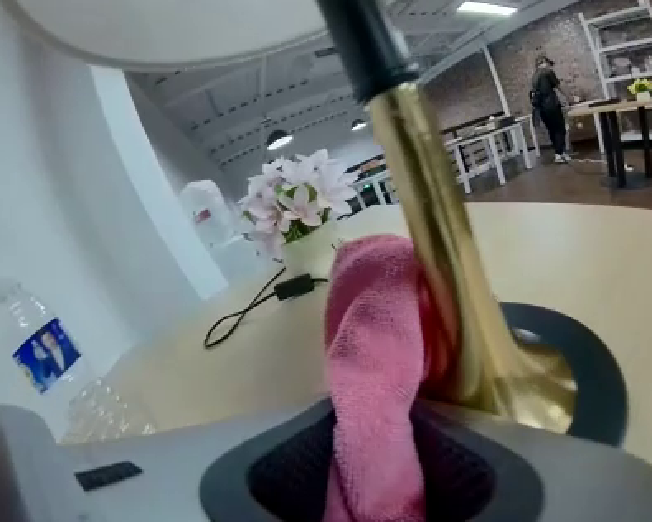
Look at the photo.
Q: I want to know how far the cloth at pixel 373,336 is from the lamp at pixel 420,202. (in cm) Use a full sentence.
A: Taking depth into account, the cloth at pixel 373,336 and the lamp at pixel 420,202 are 5.3 cm apart.
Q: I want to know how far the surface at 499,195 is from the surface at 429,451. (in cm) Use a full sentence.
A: Taking depth into account, the surface at 499,195 and the surface at 429,451 are 316.6 cm apart.
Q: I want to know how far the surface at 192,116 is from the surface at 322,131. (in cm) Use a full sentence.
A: Taking depth into account, the surface at 192,116 and the surface at 322,131 are 253.8 cm apart.
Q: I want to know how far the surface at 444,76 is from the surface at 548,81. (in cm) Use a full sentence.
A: Taking depth into account, the surface at 444,76 and the surface at 548,81 are 263.3 cm apart.
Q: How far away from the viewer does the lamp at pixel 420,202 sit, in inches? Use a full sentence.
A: The camera sees the lamp at pixel 420,202 at a depth of 2.4 in.
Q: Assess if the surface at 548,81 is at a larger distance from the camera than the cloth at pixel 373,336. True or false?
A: True
